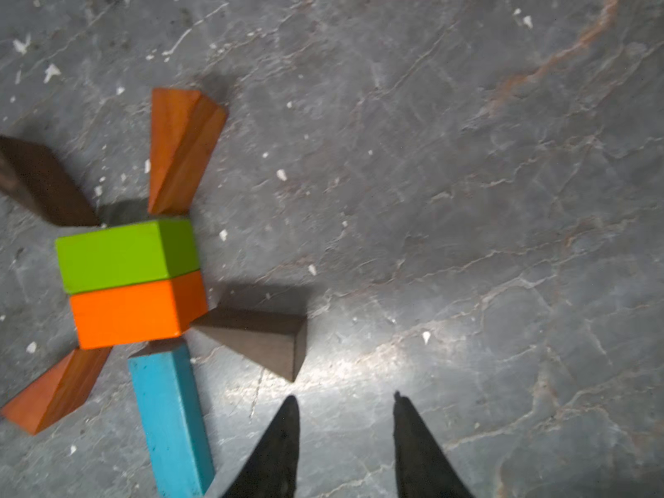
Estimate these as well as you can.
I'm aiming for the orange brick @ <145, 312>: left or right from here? left
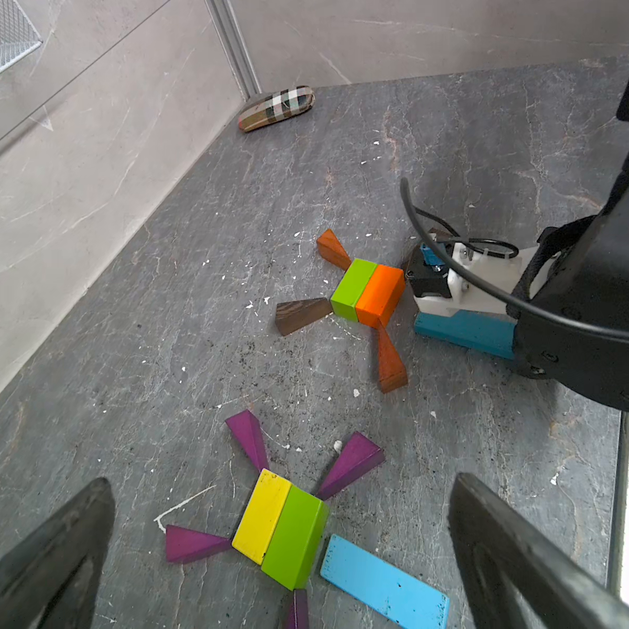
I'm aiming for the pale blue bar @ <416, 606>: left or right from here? right
